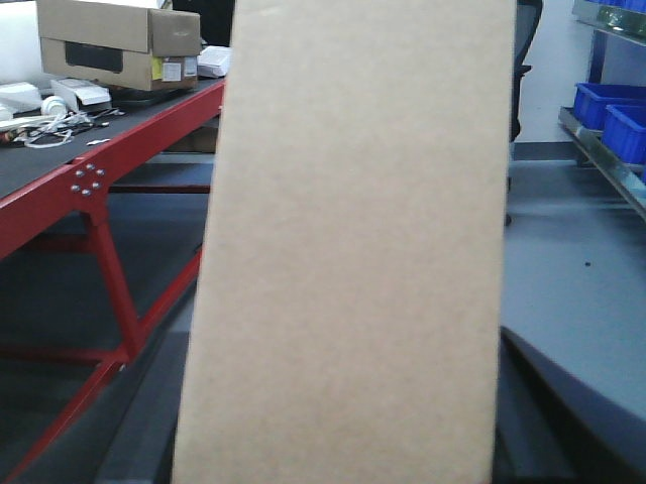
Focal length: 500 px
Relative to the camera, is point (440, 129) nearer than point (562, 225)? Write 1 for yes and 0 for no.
1
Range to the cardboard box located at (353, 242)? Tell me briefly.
Close to 0.079m.
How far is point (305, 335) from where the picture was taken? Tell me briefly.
Roughly 0.077m from the viewpoint.
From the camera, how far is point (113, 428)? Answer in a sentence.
It's 0.076m away.
